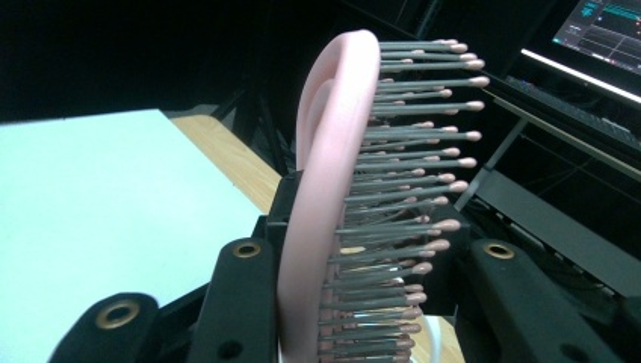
Q: For this image, determine the depth of the lit screen at (605, 34). Measure in inches.
A: 44.2 inches
Q: camera to point (271, 111) distance pls
Measure in inches.
A: 62.6 inches
Q: Does point (108, 257) sit beyond the 20 inches mark from the camera?
A: no
